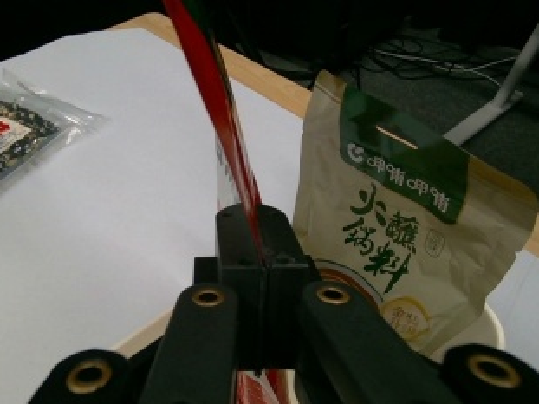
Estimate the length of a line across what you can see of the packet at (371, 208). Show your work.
Physical span ≈ 12.4 cm
Edge pixels: (300, 166), (497, 284)
Apparent span = √((497 − 300)² + (284 − 166)²) = 230 px
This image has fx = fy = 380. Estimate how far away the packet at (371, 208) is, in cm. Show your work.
Distance from the camera = focal length × physical span ÷ apparent span = 380 × 12.4 ÷ 230 = 20.5 cm
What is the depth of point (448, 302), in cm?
19.3
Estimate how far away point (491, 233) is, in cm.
15.5
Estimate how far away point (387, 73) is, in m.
1.693
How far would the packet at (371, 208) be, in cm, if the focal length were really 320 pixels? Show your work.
Distance from the camera = focal length × physical span ÷ apparent span = 320 × 12.4 ÷ 230 = 17.3 cm
